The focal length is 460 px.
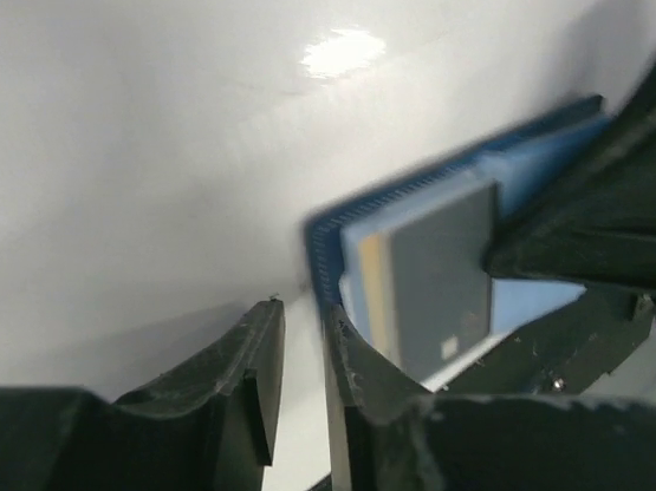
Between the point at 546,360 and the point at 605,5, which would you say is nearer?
the point at 605,5

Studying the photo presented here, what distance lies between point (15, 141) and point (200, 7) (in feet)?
0.17

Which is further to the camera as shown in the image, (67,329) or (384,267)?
(384,267)

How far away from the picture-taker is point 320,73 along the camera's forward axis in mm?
135

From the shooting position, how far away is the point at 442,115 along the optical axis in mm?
168

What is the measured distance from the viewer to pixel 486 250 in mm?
196

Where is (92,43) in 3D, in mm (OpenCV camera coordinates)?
(-52, -45, 101)

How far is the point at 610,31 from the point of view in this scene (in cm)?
20.4

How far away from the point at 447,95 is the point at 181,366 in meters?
0.13

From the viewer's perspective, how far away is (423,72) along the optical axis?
0.512 feet

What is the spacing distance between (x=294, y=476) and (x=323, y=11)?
0.18 meters

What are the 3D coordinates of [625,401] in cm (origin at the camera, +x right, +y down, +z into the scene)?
(2.2, 1.1, 3.3)

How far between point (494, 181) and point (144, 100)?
130mm

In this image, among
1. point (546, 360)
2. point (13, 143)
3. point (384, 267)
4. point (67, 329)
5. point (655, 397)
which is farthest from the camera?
point (655, 397)

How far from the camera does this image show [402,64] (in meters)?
0.15

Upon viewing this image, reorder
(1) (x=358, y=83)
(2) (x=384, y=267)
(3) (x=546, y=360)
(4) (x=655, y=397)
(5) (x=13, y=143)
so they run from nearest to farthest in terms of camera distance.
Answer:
(5) (x=13, y=143) < (1) (x=358, y=83) < (2) (x=384, y=267) < (3) (x=546, y=360) < (4) (x=655, y=397)

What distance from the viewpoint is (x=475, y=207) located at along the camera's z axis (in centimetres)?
18.1

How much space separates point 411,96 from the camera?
0.516 feet

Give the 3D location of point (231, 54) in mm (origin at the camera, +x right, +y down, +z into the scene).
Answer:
(-25, -49, 119)

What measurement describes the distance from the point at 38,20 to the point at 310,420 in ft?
0.54

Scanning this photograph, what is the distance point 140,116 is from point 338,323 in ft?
0.23

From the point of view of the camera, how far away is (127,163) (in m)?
0.12

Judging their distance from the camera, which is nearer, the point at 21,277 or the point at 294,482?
the point at 21,277
